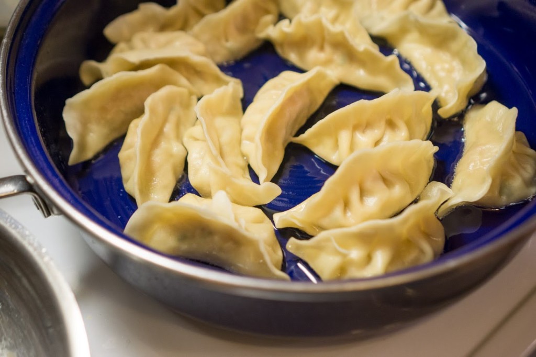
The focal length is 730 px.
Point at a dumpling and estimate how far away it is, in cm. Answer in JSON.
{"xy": [211, 233], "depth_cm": 39.2}
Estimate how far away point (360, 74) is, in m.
0.503
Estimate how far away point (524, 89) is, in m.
0.488
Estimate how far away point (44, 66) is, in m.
0.443
